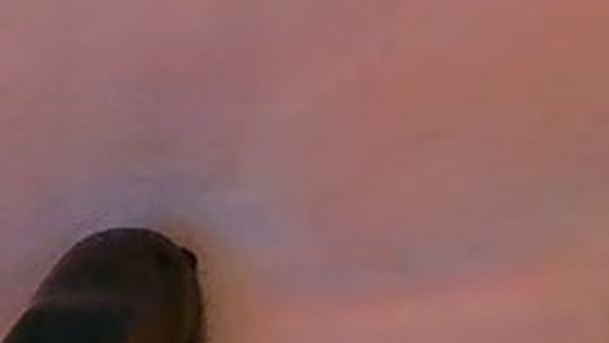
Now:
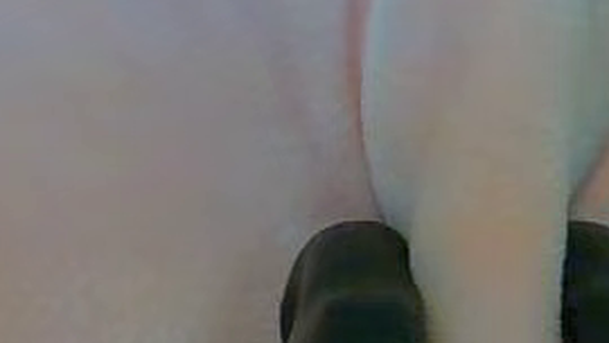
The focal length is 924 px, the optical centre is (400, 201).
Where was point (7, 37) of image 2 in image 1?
out of view
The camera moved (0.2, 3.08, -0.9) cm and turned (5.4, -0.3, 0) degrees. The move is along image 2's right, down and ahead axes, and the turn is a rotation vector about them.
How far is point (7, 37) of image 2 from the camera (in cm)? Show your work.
Same point in image 1: out of view, so can't triangulate
Estimated depth ≈ 10.7 cm
